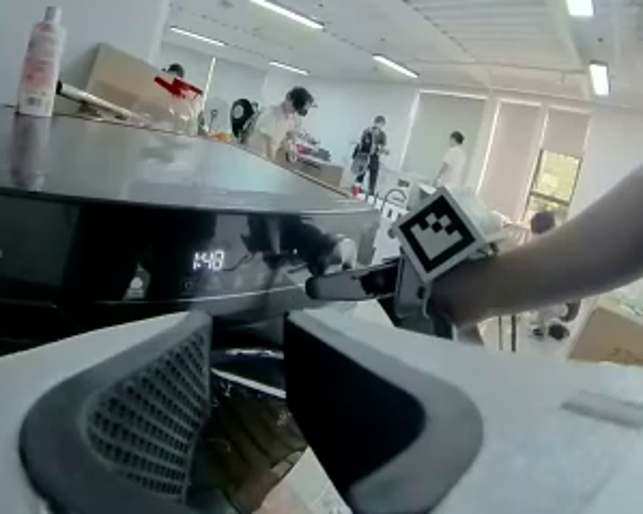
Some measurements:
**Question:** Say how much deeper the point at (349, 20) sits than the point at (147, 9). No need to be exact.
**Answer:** 250 cm.

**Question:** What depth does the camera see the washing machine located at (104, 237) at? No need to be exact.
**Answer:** 23 cm.

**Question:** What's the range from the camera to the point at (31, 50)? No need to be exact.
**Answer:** 36 cm.

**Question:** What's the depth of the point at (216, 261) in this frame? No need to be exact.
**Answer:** 32 cm.

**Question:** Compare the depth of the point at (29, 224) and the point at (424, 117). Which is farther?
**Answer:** The point at (424, 117).

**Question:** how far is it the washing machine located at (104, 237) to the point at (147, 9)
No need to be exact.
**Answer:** 164 cm.

